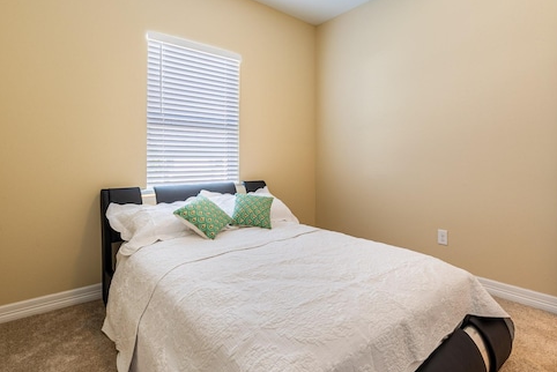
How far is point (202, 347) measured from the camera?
3.51ft

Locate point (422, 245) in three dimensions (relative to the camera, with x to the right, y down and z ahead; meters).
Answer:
(1.34, 0.54, 2.80)

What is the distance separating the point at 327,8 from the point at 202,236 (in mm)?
2751

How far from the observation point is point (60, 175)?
228 cm

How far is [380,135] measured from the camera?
304 centimetres

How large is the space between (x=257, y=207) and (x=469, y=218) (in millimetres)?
1760

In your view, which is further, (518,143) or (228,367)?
(518,143)

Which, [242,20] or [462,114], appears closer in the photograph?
[462,114]

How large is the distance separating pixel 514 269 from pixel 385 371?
74.7 inches

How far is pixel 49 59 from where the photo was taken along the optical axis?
2181 mm

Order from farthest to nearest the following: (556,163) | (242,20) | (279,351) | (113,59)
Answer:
(242,20)
(113,59)
(556,163)
(279,351)

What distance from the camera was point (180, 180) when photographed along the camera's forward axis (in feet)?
9.26

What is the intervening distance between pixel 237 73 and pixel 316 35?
4.27 ft

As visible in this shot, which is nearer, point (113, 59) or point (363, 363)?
point (363, 363)

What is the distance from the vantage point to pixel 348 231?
11.3ft

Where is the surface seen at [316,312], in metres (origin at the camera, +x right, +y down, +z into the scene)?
(0.14, 0.45, 1.11)

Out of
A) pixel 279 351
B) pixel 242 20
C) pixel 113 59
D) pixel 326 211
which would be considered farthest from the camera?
pixel 326 211

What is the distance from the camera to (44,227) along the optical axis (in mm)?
2268

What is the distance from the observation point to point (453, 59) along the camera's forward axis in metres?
2.45

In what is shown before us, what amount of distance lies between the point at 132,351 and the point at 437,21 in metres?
3.19

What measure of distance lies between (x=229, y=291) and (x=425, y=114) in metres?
2.33

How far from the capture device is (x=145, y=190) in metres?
2.60

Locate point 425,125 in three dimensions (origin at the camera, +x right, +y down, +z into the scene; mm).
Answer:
(1346, -557, 2672)
